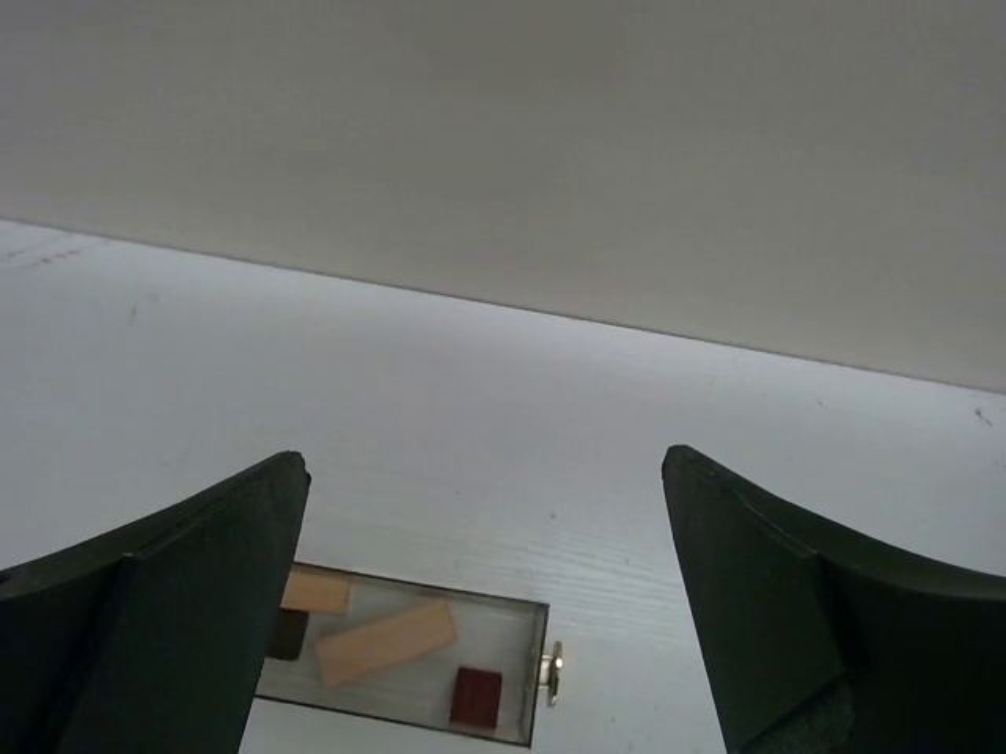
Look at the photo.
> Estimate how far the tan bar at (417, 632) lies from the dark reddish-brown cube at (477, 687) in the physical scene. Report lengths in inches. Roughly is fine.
2 in.
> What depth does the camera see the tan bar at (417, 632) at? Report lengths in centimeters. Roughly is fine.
42 cm.
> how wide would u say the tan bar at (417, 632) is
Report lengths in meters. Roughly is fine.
0.03 m.
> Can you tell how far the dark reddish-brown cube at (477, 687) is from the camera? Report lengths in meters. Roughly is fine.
0.41 m.
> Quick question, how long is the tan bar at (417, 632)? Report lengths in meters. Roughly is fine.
0.09 m.
